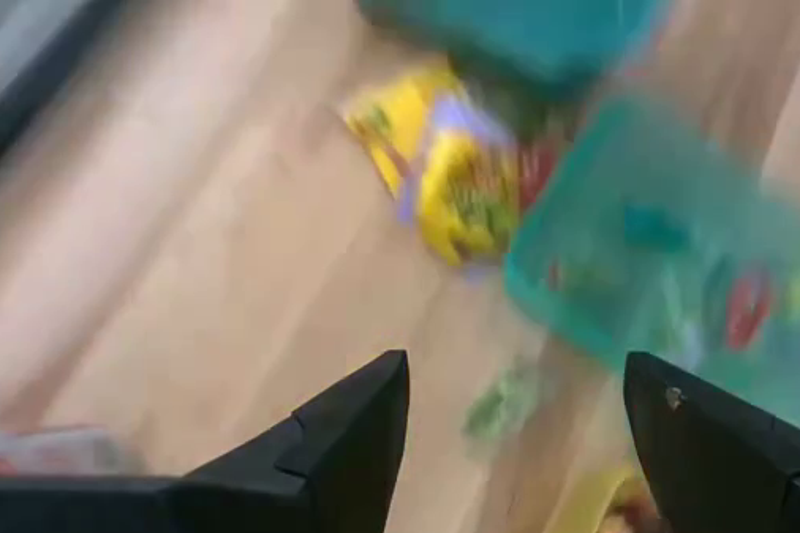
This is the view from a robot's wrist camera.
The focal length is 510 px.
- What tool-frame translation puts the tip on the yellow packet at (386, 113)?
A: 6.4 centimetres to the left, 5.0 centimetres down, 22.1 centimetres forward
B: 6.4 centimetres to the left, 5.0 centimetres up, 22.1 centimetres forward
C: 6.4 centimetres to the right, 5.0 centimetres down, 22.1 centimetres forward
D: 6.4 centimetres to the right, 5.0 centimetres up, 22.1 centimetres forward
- B
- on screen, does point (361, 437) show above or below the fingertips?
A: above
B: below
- B
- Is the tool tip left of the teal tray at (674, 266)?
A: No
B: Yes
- B
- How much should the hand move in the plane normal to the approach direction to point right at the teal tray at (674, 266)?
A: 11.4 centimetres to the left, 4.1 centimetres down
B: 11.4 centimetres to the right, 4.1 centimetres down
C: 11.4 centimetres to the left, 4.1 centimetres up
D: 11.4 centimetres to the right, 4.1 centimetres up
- B
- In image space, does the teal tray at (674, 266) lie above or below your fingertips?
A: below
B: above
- B
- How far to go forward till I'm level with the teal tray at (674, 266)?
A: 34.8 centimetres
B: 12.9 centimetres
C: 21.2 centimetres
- C
